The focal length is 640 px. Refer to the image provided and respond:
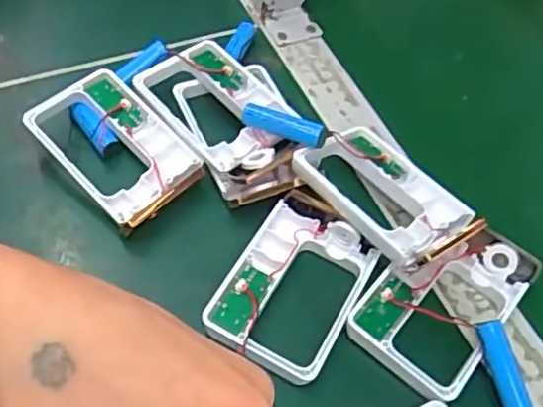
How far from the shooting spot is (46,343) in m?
0.183

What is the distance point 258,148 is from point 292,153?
24 millimetres

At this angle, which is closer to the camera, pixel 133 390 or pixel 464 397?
pixel 133 390

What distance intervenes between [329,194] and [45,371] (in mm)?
220

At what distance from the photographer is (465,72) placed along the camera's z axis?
36.47 inches

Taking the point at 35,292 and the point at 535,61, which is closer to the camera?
the point at 35,292

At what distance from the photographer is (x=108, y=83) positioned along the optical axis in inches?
16.28

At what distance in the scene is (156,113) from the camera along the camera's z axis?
407 millimetres

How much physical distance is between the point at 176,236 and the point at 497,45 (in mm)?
643

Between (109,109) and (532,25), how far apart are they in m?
0.598

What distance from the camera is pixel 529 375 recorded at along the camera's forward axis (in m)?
0.360

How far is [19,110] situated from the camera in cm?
42.2

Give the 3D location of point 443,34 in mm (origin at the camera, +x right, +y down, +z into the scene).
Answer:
(244, -241, 919)

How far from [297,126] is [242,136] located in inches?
1.46

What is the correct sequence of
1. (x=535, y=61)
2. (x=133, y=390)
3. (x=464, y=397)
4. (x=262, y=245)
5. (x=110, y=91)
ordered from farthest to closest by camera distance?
(x=535, y=61)
(x=110, y=91)
(x=262, y=245)
(x=464, y=397)
(x=133, y=390)

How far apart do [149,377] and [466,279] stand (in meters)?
0.249

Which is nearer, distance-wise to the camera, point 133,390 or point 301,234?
point 133,390

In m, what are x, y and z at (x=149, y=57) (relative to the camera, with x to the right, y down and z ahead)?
(-0.081, -0.097, 0.423)

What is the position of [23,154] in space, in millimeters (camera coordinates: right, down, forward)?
(-159, -31, 404)

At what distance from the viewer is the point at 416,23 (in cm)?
91.5

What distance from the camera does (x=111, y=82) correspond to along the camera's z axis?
41.4cm

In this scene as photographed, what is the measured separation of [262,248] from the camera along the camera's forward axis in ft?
1.212

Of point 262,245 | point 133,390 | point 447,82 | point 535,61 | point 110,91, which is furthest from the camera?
point 447,82
